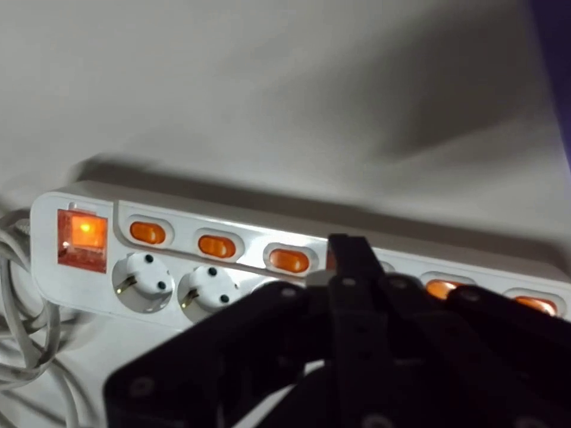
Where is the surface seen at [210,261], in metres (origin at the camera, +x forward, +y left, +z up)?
(0.247, 0.043, -0.027)

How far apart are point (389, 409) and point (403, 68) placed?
208mm

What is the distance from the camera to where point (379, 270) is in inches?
5.50

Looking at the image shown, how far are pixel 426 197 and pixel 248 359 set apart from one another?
18.1 centimetres

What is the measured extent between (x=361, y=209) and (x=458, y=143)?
65 millimetres

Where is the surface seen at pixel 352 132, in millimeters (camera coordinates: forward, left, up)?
(253, -38, 47)

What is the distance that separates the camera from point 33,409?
34.6 cm

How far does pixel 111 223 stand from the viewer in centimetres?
25.0

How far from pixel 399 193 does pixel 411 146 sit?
0.028m

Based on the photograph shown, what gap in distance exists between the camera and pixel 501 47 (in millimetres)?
231

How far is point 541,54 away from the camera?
229mm

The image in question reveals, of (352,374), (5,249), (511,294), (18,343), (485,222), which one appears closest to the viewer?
(352,374)

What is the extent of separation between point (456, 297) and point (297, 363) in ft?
0.158

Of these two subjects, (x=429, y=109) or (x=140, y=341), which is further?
(x=140, y=341)

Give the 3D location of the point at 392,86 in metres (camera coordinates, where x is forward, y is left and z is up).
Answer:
(0.244, -0.059, 0.071)

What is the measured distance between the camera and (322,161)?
0.855 feet

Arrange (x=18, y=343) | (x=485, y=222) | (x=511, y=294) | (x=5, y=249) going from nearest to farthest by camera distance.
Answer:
(x=511, y=294)
(x=485, y=222)
(x=5, y=249)
(x=18, y=343)

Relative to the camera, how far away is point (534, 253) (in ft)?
0.833

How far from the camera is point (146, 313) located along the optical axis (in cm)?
26.1

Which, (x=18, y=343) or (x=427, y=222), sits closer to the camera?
(x=427, y=222)

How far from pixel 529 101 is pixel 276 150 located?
13.8 centimetres

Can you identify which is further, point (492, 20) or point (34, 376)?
point (34, 376)

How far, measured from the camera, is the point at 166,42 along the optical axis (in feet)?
0.849
